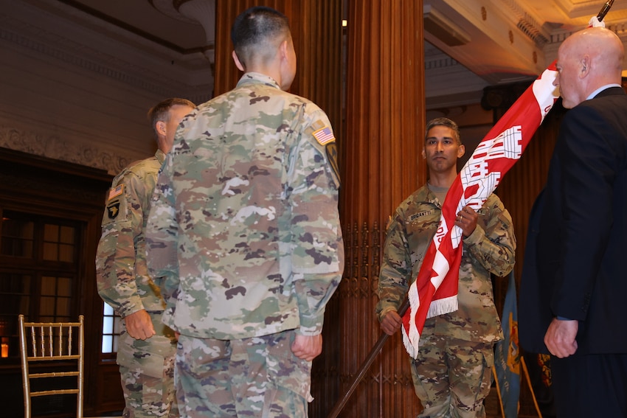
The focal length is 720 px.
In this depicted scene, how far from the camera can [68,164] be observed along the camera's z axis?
8610 millimetres

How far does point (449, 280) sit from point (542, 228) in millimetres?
812

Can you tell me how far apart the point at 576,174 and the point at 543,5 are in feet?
21.5

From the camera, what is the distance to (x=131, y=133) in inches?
378

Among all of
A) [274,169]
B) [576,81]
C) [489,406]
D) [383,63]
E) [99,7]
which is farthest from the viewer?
[489,406]

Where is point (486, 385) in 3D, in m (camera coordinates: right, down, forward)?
(0.74, 0.76, 3.07)

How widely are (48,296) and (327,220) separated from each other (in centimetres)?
746

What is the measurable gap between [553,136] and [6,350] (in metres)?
6.76

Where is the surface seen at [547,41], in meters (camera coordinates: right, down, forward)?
(2.86, -2.05, 8.74)

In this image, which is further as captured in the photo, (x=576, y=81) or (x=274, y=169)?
(x=576, y=81)

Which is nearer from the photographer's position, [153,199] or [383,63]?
[153,199]

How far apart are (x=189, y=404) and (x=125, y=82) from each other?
27.1 feet

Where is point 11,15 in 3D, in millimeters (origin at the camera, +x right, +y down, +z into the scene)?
(-3310, -2120, 8084)

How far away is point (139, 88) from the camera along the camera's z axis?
9768mm

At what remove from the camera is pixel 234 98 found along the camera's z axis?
1.97 metres

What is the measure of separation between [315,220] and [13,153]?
23.0 feet

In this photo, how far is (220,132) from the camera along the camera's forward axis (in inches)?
76.6

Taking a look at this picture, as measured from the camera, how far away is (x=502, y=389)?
5665 mm

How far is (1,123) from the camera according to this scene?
8056mm

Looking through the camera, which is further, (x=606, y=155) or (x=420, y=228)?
(x=420, y=228)

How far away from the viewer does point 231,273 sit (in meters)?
1.85

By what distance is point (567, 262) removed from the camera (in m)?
1.98

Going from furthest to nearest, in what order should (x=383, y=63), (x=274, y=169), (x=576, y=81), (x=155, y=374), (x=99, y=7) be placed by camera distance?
(x=99, y=7) → (x=383, y=63) → (x=155, y=374) → (x=576, y=81) → (x=274, y=169)
